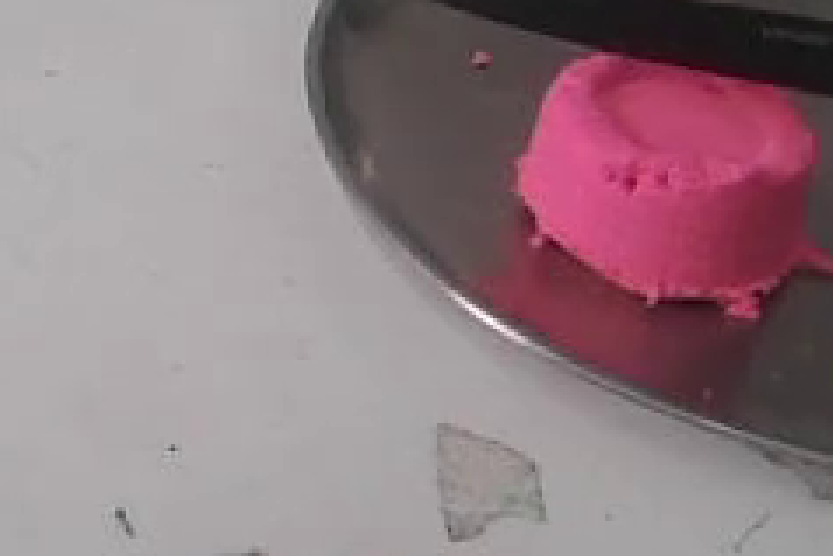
**Question:** Suppose the picture is shown in a mirror. Does the pink dough then appear on the left?
**Answer:** Yes

**Question:** Trimming one side off the image so that the pink dough is cut out, which side goes, the right or left?
**Answer:** Right

